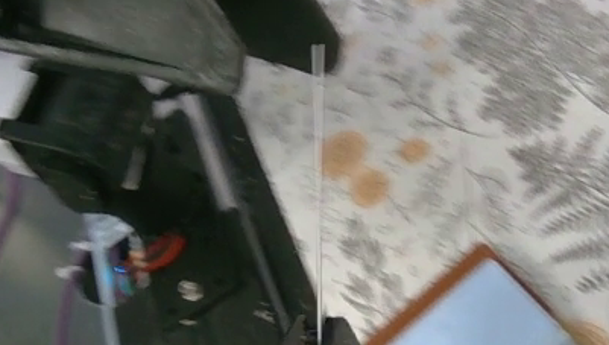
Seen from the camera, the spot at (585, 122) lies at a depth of 39.2 cm.
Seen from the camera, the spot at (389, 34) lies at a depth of 51.2 cm.
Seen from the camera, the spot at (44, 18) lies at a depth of 19.2 cm.
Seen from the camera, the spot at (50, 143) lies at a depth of 39.6 cm.
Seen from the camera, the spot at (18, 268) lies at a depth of 58.1 cm.
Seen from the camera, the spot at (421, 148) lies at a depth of 44.1 cm.
